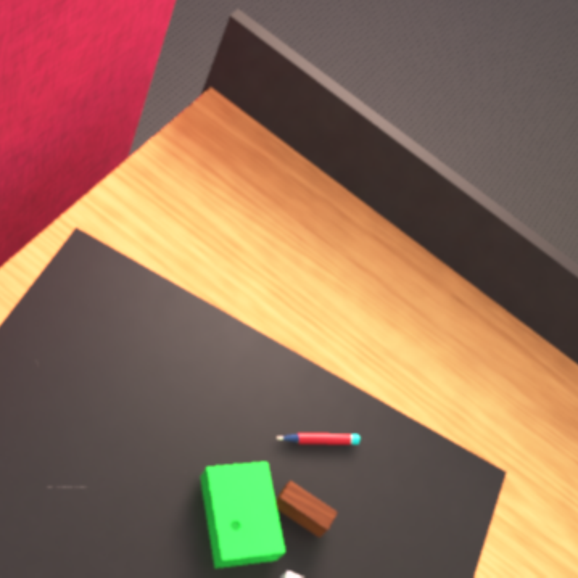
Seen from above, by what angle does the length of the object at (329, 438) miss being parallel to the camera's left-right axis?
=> 6°
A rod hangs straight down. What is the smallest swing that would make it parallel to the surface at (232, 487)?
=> 90°
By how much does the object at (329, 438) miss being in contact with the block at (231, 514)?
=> 4.6 centimetres
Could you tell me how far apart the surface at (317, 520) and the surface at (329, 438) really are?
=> 11.6 centimetres
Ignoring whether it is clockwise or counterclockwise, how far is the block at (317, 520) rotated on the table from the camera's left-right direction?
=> 29°
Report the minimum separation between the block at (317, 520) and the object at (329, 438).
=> 6.1 centimetres
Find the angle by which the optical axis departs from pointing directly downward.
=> 36°
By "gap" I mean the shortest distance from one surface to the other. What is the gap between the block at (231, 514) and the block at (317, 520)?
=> 0.7 centimetres
